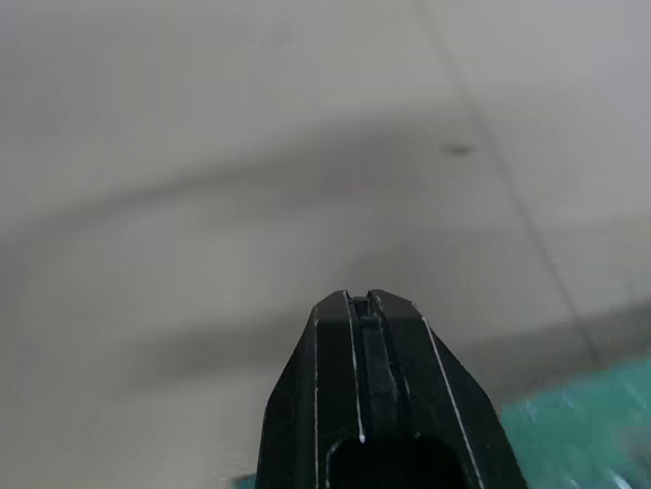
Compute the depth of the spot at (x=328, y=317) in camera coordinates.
The camera is 76 millimetres from the spot at (x=328, y=317).
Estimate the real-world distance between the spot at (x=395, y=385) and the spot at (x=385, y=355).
I get 6 millimetres.
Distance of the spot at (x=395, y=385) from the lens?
Maybe 64 millimetres.
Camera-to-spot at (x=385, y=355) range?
Looks like 69 millimetres.
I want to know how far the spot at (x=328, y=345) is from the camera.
Roughly 70 millimetres from the viewpoint.
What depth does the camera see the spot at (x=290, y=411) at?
Depth: 62 millimetres.
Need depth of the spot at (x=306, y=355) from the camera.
It's 70 millimetres away.
